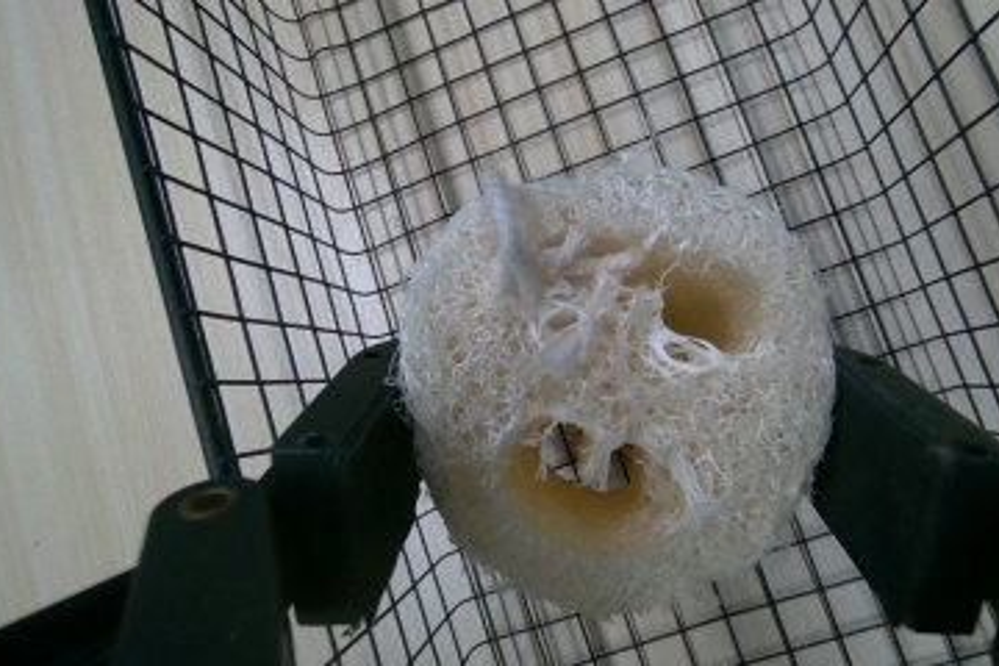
Depth of the pale round loofah sponge from the viewer in cm? Return JSON. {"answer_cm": 7.6}
Can you estimate how wide the pale round loofah sponge actually is in cm? Return JSON. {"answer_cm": 5.6}
